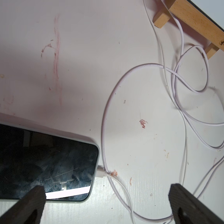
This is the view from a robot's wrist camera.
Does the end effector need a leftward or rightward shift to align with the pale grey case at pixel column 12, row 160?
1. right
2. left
2. left
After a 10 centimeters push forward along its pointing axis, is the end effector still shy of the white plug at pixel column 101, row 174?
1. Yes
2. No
2. No
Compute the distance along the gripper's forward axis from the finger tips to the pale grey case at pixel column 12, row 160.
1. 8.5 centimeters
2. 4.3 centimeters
2. 4.3 centimeters
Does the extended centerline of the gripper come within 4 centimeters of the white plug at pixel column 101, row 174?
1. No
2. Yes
1. No
